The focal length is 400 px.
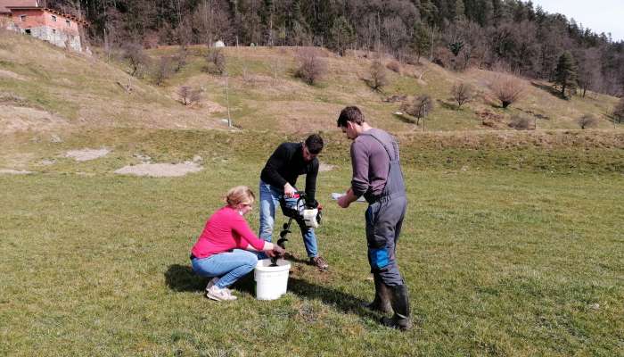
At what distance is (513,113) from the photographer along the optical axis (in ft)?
260

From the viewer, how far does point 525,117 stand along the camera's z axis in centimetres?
7262

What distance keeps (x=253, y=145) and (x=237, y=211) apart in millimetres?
23894

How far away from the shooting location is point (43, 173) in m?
21.9

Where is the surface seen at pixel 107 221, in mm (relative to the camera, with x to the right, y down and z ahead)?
(-6256, 1322, 12180)

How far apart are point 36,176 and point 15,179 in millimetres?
1373

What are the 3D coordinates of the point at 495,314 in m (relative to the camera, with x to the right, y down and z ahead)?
(2.62, 1.94, 5.69)

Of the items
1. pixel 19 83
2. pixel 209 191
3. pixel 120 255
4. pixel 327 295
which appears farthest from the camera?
pixel 19 83

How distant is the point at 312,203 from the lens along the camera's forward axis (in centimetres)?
699

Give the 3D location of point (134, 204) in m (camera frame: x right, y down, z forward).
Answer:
(-6.68, 0.99, 14.96)

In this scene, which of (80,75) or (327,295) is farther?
(80,75)

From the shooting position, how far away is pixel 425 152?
2764 centimetres

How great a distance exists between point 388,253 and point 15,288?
6025mm

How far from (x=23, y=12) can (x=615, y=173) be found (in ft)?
246

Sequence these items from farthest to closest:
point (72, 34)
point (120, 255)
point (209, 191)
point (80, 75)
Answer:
point (72, 34) → point (80, 75) → point (209, 191) → point (120, 255)

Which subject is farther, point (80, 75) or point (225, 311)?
point (80, 75)

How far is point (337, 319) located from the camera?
5.52m

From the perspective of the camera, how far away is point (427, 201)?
1614 centimetres

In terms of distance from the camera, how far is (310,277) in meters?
7.26

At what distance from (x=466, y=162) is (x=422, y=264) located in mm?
19175

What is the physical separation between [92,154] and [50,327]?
80.0 ft

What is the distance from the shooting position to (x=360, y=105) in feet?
235

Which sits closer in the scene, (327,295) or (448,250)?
(327,295)
